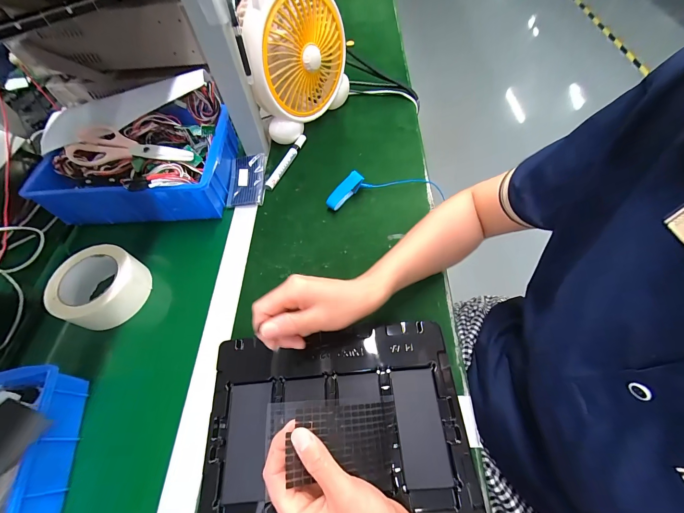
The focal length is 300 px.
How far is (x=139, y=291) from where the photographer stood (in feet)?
1.39

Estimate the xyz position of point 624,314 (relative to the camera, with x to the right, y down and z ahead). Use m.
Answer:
(0.202, 0.041, 0.212)

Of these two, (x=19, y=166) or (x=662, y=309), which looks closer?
(x=662, y=309)

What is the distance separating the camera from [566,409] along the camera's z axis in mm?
259

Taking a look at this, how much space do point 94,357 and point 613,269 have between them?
0.65m

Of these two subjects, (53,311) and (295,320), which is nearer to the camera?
(295,320)

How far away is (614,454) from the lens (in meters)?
0.21

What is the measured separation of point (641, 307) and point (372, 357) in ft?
0.78

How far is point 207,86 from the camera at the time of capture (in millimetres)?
488

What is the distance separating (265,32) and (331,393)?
50.8 centimetres

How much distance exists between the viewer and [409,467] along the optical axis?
304 millimetres

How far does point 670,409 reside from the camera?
0.18m

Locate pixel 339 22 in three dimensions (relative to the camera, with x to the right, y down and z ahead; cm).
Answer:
(-0.5, -40.5, 51.2)

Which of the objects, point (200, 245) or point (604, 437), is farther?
point (200, 245)

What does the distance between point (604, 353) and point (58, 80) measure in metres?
0.89

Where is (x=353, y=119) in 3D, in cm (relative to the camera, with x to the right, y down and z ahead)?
(2.4, -29.7, 64.1)

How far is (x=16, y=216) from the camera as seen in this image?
0.48 m

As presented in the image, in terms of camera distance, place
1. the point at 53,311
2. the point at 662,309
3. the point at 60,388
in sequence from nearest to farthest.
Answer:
the point at 662,309 → the point at 60,388 → the point at 53,311

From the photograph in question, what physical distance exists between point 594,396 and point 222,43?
1.857 ft

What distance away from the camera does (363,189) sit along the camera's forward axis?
1.675 feet

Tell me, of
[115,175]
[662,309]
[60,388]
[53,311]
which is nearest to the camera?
[662,309]

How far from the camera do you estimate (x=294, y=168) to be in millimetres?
552

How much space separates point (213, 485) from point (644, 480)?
358 mm
